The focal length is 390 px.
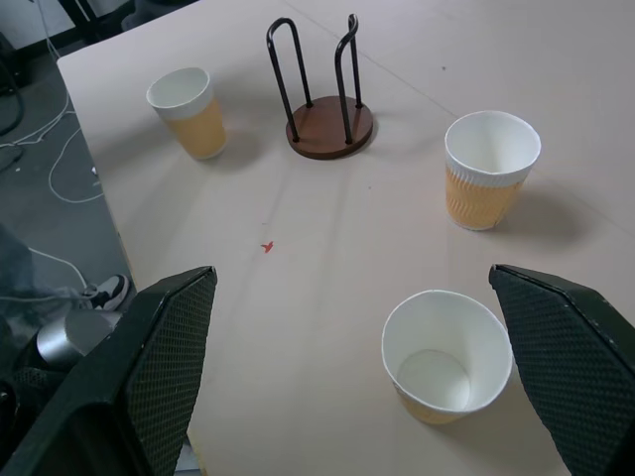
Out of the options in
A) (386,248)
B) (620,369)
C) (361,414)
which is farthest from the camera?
(386,248)

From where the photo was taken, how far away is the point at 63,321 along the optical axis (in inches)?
17.48

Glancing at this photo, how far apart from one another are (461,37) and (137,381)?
610 mm

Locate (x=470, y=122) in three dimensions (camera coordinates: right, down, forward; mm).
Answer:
(135, -98, 330)

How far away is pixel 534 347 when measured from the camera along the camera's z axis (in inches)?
3.32

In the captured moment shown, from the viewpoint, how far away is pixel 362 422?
0.280 meters

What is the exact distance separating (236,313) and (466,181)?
223 millimetres

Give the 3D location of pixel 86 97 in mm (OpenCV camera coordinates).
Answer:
(-348, -217, 596)

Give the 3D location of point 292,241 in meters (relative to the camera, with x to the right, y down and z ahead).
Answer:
(-0.020, 0.003, 0.381)

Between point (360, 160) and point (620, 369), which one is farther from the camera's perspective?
point (360, 160)

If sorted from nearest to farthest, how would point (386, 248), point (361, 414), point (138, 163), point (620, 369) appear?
point (620, 369), point (361, 414), point (386, 248), point (138, 163)

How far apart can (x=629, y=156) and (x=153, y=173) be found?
1.673 ft

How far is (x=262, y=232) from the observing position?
0.392 metres

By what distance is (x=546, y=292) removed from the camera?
0.080 m

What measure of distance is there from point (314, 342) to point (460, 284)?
0.133m

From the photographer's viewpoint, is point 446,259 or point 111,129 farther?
point 111,129

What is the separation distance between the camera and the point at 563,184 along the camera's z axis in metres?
0.368

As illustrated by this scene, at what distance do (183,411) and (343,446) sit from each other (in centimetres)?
23.1

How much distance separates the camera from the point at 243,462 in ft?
0.917

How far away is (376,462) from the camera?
0.867ft

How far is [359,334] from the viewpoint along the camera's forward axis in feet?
1.043

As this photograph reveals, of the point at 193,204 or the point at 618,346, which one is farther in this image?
the point at 193,204

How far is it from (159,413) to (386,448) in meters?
0.244
